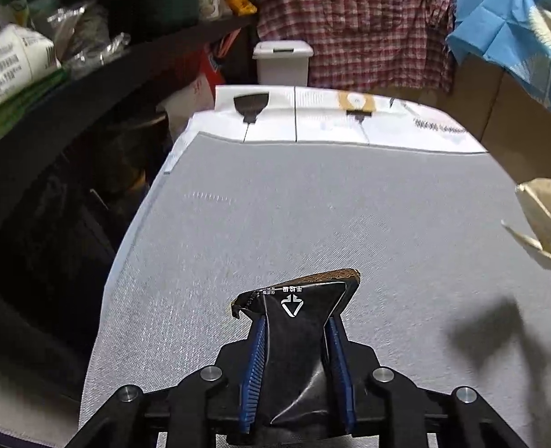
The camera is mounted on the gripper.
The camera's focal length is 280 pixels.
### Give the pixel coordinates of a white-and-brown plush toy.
Not in the image

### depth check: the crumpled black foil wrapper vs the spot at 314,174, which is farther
The spot at 314,174

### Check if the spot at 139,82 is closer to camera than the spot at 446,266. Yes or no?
No

